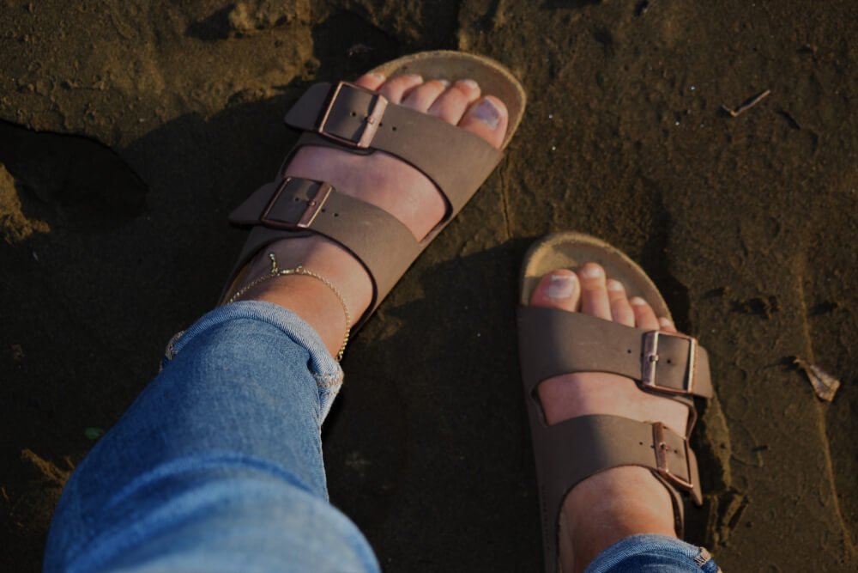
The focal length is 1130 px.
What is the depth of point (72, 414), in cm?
69.9
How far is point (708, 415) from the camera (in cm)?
71.2
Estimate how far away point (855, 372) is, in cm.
70.8
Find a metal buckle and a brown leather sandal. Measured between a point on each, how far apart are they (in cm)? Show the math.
Metal buckle: at (307, 211), depth ≈ 68.5 cm
Brown leather sandal: at (368, 136), depth ≈ 70.7 cm
Offset in the image plane ≈ 6.0 cm
Depth offset = 70.7 - 68.5 = 2.2 cm
Straight-line distance = √(offset in the image plane² + depth offset²) = √(6.0² + 2.2²) = 6.4 cm
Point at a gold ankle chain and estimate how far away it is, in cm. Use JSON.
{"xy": [304, 273], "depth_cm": 66.2}
